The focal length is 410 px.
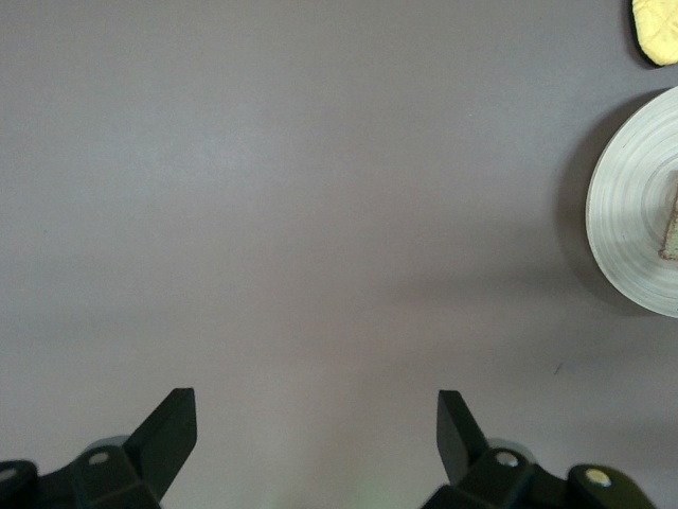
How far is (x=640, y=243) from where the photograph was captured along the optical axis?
527 mm

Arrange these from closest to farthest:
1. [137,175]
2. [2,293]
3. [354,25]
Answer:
[354,25] < [137,175] < [2,293]

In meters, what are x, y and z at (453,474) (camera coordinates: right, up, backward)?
(0.035, -0.068, -0.129)

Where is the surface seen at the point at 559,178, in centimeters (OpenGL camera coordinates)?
(28.8, 10.7, -54.1)

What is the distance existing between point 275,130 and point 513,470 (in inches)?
19.92

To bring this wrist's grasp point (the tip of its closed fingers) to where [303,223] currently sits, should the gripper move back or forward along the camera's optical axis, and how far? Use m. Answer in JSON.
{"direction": "forward", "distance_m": 0.395}

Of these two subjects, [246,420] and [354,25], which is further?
[246,420]

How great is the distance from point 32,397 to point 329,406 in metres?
0.46

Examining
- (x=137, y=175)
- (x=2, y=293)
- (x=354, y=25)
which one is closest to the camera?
(x=354, y=25)

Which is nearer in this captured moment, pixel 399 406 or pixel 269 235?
pixel 269 235

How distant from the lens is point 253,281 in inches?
22.72

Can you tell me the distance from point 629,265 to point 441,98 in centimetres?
32.7

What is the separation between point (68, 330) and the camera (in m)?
0.60

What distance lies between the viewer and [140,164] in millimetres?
551

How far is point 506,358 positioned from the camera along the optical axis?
59.0 centimetres

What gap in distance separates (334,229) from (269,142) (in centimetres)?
14.3

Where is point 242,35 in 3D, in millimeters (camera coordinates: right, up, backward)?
(-127, 284, -517)

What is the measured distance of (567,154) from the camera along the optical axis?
0.53 metres

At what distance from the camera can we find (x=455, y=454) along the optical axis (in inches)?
4.97

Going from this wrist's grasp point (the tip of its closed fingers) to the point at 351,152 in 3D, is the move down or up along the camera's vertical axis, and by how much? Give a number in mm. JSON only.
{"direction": "up", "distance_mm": 203}

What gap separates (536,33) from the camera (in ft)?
1.67

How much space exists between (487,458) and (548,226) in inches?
20.23

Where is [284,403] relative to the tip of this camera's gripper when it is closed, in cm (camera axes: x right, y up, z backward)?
(-7.6, -15.3, -44.7)

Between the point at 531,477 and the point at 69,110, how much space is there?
65.1cm

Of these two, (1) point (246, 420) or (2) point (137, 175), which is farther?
(1) point (246, 420)

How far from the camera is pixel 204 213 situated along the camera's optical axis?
56.1cm

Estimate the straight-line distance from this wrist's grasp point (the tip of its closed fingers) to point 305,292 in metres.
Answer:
0.42
